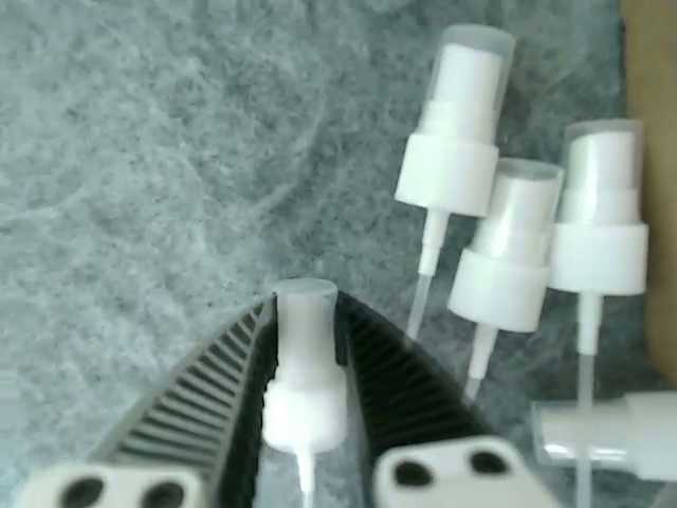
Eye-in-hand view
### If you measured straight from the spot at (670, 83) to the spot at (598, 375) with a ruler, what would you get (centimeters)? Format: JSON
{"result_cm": 8.0}

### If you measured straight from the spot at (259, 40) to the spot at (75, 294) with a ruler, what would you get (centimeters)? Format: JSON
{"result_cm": 9.0}

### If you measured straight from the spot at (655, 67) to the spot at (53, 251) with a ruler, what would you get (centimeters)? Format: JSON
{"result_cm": 16.4}

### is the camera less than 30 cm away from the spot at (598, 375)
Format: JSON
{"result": true}

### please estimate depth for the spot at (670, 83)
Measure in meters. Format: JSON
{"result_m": 0.106}

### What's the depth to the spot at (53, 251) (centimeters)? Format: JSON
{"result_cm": 13.9}

